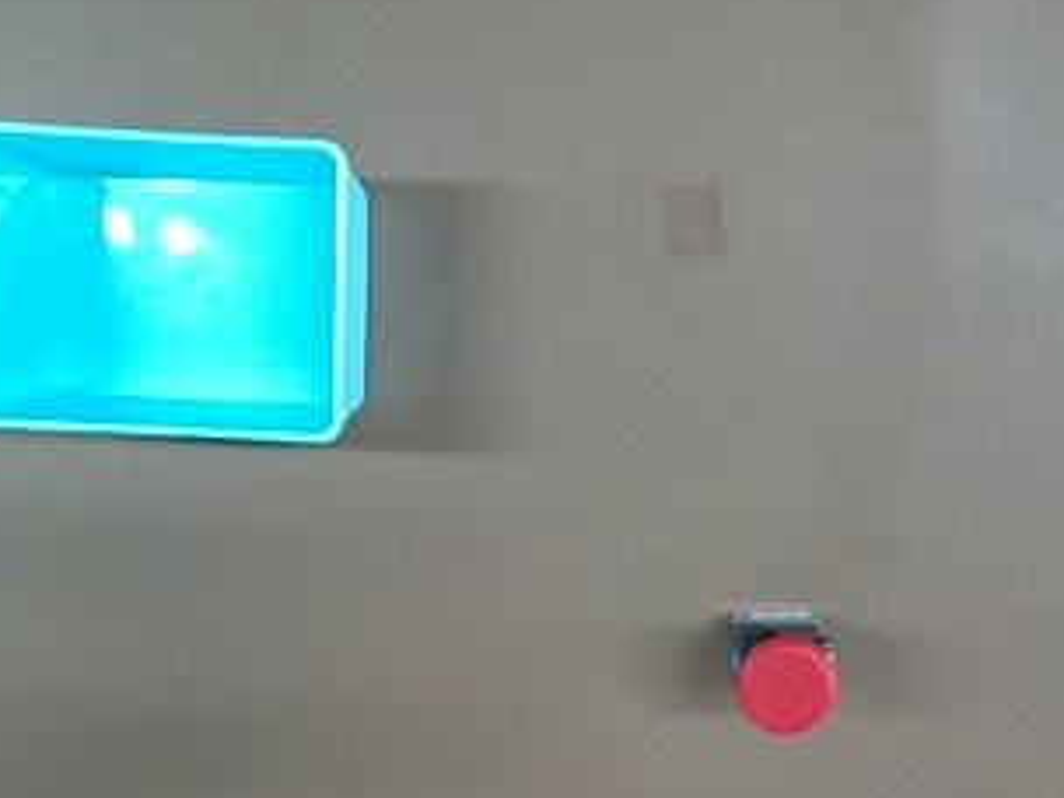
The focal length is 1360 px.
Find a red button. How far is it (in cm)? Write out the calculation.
Pixel: (789, 677)
Endpoints: (736, 684), (838, 684)
Size in pixels = 838 − 736 = 102 px
True size ≈ 3.9 cm
Distance from the camera = focal length × true size ÷ size in pixels = 1360 × 3.9 ÷ 102 = 52.0 cm
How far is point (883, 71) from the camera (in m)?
0.557
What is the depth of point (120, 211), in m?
0.554
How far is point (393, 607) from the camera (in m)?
0.583
